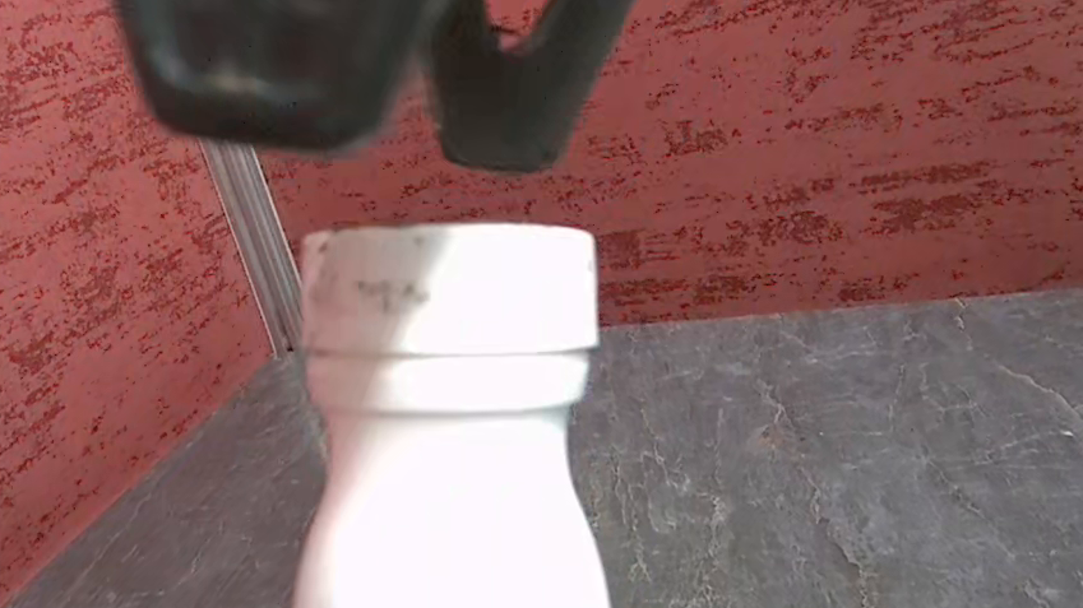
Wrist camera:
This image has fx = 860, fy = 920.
If a waterline drawn on the image rose steadily from its bottom edge, which of the white bottle located at <448, 603> or the lid would it reach last? The lid
Which of the lid or the white bottle located at <448, 603> survives longer if the picture is cropped upward from its bottom? The lid
